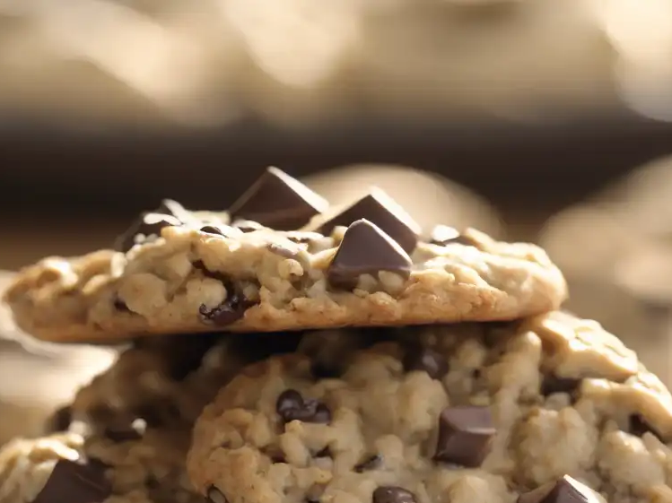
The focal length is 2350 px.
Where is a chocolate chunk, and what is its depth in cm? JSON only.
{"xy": [379, 218], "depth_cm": 31.6}
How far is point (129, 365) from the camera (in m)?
0.35
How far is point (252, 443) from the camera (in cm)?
31.5
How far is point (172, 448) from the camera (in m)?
0.34
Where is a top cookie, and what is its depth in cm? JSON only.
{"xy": [281, 273], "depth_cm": 30.5}
